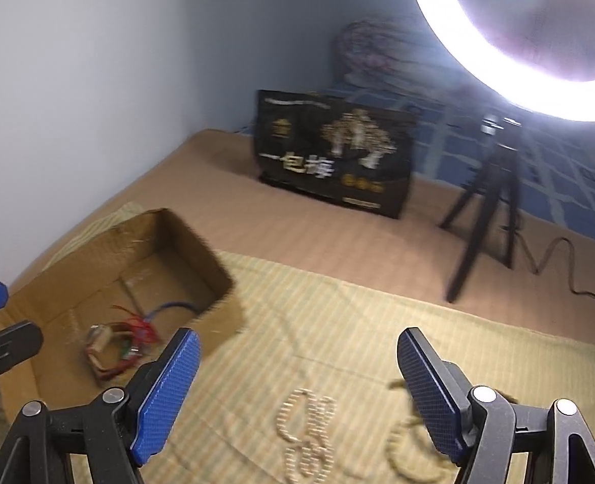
viewer distance to pixel (104, 204): 460 mm
closer: pixel (42, 173) or pixel (434, 477): pixel (434, 477)
depth of pixel (390, 461): 190 mm
